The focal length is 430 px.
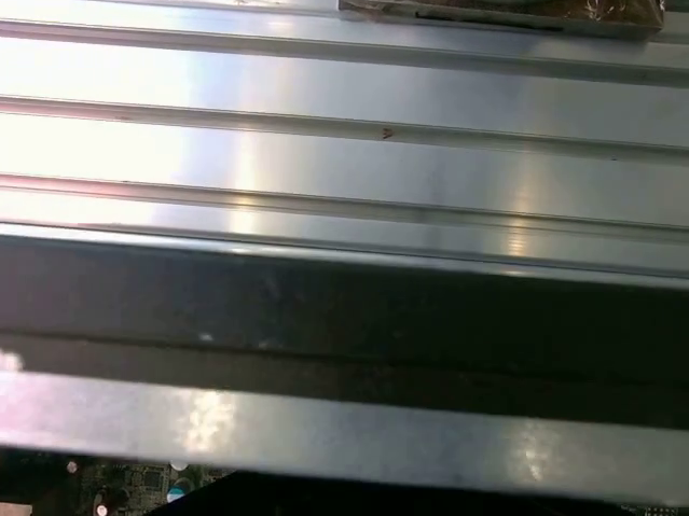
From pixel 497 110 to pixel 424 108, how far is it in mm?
37

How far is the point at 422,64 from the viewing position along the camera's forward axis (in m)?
0.217

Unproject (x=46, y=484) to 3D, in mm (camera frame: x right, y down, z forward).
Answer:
(-118, 90, 167)

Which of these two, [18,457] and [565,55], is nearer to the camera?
[18,457]

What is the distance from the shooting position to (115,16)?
0.710 ft

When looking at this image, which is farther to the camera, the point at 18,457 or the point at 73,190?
the point at 73,190

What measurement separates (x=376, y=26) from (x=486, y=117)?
0.238 feet

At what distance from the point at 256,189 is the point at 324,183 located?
0.034m

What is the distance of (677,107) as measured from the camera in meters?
0.212

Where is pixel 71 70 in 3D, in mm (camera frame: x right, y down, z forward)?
(-139, -95, 215)

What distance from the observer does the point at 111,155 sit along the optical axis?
0.213m

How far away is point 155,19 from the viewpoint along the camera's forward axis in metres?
0.216

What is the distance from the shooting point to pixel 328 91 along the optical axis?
8.46 inches

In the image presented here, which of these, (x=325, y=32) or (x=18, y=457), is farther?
(x=325, y=32)

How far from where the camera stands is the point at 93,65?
216 mm

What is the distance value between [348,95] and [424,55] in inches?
1.72

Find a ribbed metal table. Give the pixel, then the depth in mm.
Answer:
(345,161), 213 mm

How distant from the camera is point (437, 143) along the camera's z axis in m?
0.215
